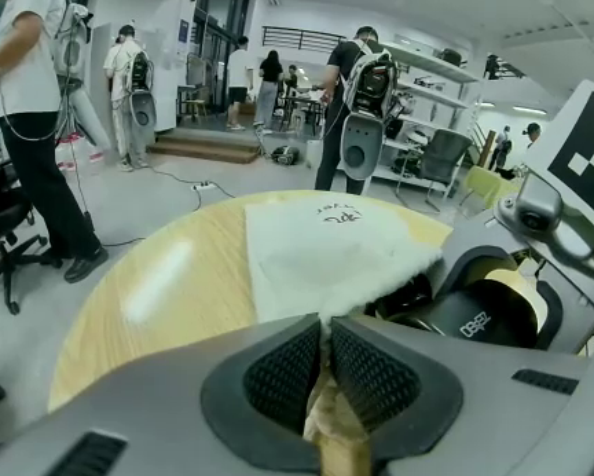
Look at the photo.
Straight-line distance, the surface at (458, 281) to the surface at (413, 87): 9.8 feet.
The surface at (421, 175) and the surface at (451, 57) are 5.9 feet apart.
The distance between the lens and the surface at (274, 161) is 10.0 feet.
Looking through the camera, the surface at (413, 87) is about 6.5 feet away.
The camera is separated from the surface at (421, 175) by 7.0 feet.
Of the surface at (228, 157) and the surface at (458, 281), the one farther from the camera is the surface at (228, 157).
